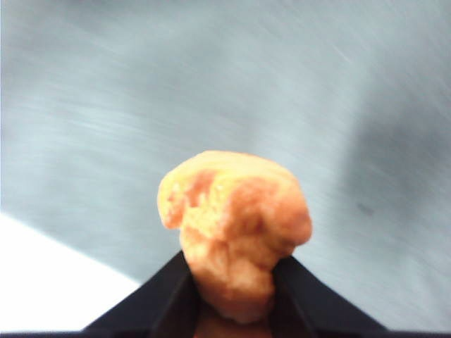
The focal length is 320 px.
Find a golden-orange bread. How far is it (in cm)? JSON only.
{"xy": [235, 217], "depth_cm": 8.3}
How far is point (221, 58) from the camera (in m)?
0.30
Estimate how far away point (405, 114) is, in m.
0.23
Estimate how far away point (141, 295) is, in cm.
7.9
